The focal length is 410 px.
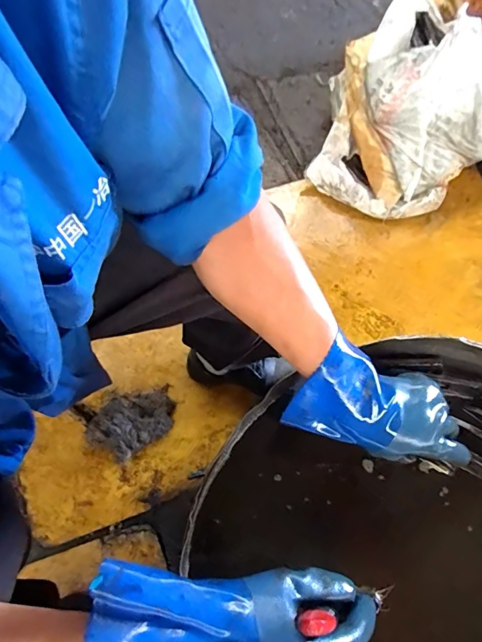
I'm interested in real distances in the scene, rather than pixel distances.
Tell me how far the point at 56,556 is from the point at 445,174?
4.364 ft

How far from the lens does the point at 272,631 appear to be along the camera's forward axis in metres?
0.241

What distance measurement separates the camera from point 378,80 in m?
1.161

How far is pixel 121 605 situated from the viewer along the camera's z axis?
0.239 metres

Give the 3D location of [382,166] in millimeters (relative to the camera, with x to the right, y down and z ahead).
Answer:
(389, -400, 1216)

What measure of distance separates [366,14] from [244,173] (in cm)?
154.6

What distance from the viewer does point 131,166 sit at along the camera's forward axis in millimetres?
324

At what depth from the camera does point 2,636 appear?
0.234 meters

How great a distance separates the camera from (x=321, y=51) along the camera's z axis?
1603 mm

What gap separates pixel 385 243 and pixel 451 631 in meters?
0.956

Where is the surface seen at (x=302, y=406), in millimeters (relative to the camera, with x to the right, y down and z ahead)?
(67, 98, 436)

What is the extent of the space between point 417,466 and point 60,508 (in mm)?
686

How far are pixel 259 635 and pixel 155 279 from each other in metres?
0.372

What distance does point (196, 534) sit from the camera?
450 millimetres

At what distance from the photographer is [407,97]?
1.141m

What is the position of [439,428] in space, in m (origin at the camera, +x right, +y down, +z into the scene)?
(0.228, 0.127, 0.446)

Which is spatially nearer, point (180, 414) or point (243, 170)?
point (243, 170)

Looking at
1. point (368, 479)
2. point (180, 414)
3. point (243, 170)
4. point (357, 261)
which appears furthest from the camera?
point (357, 261)

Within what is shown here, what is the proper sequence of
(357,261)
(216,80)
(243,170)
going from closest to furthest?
(216,80), (243,170), (357,261)

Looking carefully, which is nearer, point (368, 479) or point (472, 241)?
point (368, 479)

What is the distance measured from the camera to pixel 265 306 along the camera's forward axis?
41.3cm

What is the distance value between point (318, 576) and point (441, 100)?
122.0 centimetres
